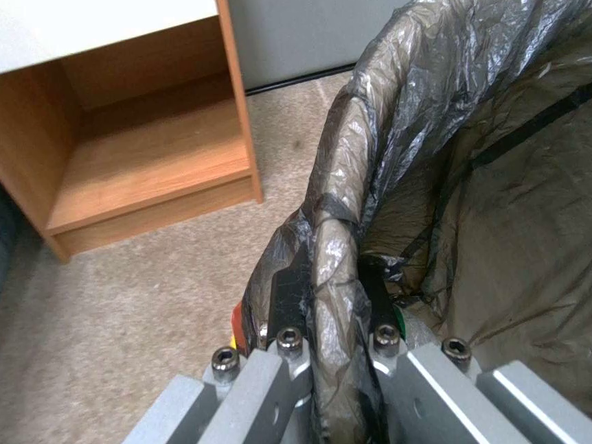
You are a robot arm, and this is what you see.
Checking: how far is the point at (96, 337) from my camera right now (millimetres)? 542
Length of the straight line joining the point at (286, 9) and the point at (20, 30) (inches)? 21.2
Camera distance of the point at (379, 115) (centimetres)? 12.4
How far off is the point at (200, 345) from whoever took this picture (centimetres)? 51.7
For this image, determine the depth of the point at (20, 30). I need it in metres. 0.443
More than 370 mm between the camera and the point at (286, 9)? yes
